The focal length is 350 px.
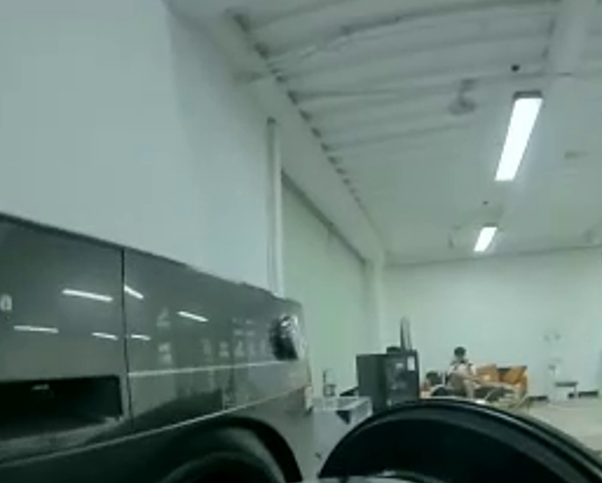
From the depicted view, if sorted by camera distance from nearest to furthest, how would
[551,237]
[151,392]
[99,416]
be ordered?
[99,416]
[151,392]
[551,237]

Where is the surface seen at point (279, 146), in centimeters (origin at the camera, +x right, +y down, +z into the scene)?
(-16.4, -73.3, 274.7)

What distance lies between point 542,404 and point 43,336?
5669 mm

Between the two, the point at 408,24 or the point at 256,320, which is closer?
the point at 256,320

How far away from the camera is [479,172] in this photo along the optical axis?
3509 millimetres

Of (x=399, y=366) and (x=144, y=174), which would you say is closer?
(x=144, y=174)

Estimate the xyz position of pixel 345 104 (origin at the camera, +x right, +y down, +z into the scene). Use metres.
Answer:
(0.325, -1.048, 2.664)

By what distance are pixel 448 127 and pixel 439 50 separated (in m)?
0.875

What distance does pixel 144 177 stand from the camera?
130.2 centimetres

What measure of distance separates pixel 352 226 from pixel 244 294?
4181mm

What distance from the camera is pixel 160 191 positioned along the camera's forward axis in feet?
4.531

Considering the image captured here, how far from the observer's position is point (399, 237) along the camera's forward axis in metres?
5.069

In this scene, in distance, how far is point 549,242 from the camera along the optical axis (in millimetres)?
4618

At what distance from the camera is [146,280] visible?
0.253 meters

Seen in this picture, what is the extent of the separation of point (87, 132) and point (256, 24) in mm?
1357

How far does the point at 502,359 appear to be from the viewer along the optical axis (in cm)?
446.8

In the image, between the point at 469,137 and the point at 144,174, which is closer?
the point at 144,174

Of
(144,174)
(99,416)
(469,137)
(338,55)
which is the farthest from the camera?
(469,137)

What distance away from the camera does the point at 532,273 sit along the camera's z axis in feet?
15.536

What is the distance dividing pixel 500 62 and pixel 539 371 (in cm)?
428.7

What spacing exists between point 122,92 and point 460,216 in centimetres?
446.1

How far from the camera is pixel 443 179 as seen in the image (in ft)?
12.120

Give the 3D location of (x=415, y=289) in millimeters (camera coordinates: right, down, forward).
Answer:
(1785, 718, 5283)
